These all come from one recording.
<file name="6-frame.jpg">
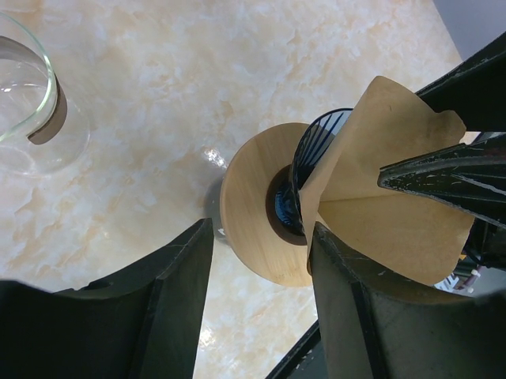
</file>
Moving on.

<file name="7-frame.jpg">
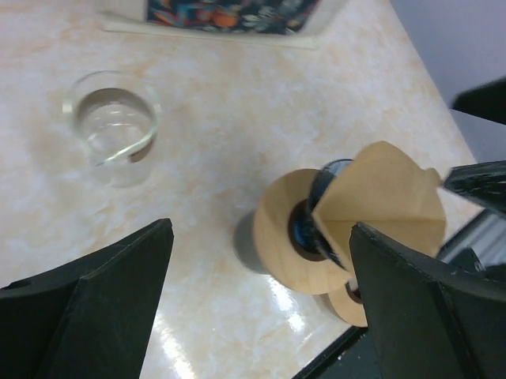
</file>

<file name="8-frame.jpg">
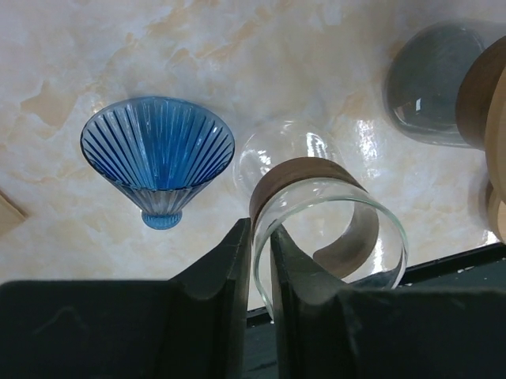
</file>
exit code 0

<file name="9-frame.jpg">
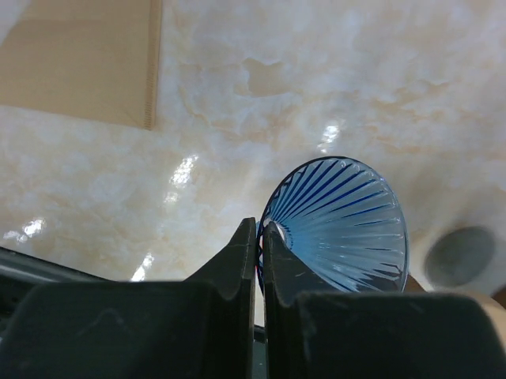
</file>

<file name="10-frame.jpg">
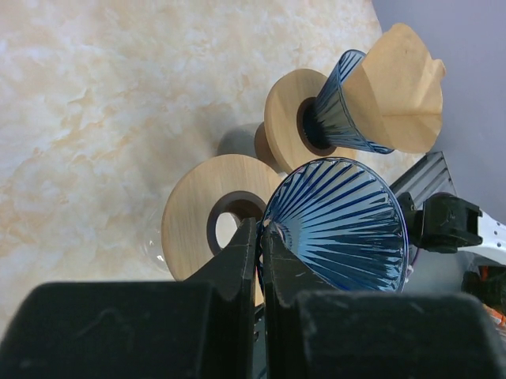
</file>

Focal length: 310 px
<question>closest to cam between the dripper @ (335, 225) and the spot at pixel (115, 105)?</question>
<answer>The dripper @ (335, 225) is in front.</answer>
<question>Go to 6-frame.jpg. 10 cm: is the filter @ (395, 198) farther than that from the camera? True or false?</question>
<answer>True</answer>
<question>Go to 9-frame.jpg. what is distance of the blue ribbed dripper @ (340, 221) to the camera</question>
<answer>Looks like 16.7 cm.</answer>
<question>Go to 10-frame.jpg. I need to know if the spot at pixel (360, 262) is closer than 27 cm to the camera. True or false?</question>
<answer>True</answer>
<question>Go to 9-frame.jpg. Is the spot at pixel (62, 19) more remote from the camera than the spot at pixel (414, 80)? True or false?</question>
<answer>False</answer>
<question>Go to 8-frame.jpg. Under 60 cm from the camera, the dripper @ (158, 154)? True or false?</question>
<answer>True</answer>
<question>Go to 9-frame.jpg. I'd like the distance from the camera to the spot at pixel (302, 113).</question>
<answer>Around 26.5 cm.</answer>
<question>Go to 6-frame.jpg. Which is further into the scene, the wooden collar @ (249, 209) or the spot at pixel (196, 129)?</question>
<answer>The spot at pixel (196, 129) is further.</answer>
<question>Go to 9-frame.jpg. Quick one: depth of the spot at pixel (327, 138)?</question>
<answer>Close to 27.6 cm.</answer>
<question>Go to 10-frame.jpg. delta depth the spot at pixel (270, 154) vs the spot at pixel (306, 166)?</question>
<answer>Just about 14.0 cm.</answer>
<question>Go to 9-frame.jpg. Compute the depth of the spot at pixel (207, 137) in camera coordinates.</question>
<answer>Depth: 26.5 cm.</answer>
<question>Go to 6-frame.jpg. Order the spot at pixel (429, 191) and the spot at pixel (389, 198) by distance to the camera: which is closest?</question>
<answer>I'd say the spot at pixel (429, 191).</answer>
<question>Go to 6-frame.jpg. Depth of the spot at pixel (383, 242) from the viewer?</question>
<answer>Estimated at 17.3 cm.</answer>
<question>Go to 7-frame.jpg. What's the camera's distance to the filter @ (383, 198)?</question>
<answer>Roughly 23.3 cm from the viewpoint.</answer>
